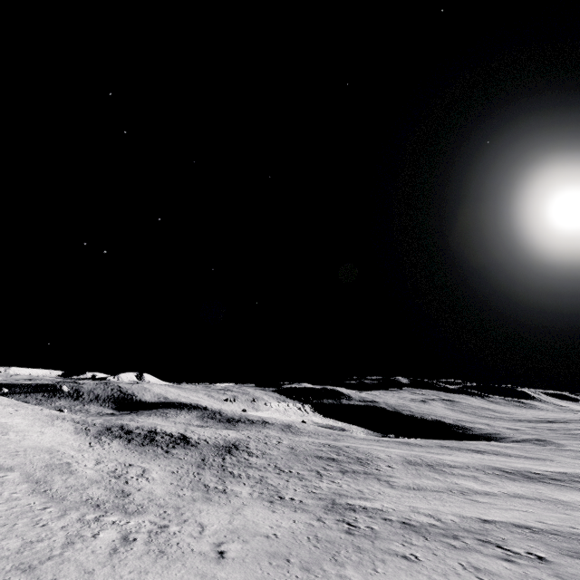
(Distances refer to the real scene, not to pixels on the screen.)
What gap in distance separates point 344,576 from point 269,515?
10.0 metres

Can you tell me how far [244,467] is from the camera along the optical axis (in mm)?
35312

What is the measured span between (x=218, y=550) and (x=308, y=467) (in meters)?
26.7

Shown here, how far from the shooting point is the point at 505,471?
40.0 metres

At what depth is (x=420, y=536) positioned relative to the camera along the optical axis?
15648mm

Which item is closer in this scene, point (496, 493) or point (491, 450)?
point (496, 493)

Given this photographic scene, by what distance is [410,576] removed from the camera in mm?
11000

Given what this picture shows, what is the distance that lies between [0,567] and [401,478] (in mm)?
35570

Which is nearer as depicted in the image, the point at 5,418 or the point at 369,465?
the point at 369,465

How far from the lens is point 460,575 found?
37.0 feet

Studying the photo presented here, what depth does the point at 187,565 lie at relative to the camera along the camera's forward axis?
11562 mm

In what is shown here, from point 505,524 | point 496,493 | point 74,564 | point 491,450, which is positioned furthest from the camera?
point 491,450

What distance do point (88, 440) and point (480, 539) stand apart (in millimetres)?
48880

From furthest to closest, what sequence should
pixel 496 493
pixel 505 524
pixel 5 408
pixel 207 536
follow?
pixel 5 408 → pixel 496 493 → pixel 505 524 → pixel 207 536

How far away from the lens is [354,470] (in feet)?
120

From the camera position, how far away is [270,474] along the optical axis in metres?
32.7

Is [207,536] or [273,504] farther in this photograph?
[273,504]

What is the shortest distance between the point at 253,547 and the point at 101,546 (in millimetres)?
6819

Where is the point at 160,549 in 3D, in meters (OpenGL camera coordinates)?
(-5.82, -11.70, -13.06)

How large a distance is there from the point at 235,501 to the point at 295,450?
25233mm

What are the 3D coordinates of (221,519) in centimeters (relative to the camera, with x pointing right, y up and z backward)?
(-430, -1443, -1822)

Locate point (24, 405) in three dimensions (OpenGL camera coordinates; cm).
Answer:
(-5125, -2226, -5588)

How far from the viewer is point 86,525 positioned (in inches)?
627
